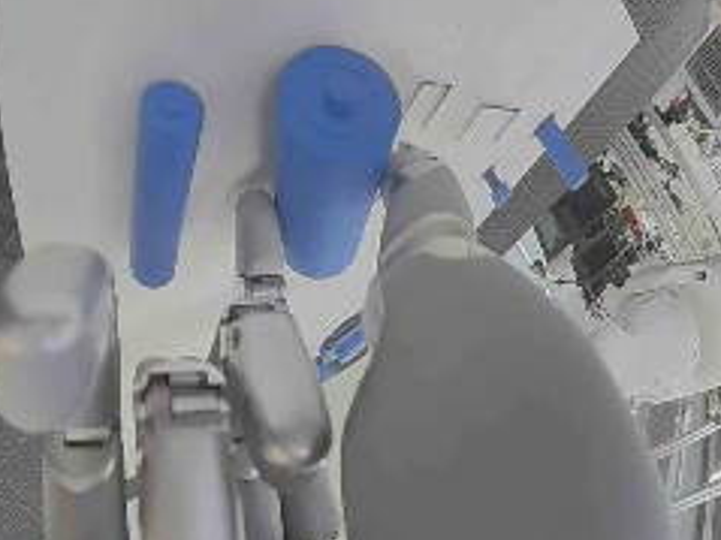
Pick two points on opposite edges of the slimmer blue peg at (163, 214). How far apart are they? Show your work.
Physical span ~ 4.9 cm
Endpoints: (158, 288), (173, 84)
Apparent span = sqrt((173 - 158)**2 + (288 - 84)**2) = 205 px
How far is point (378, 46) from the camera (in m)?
0.114
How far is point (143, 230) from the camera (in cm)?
9.4
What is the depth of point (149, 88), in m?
0.076
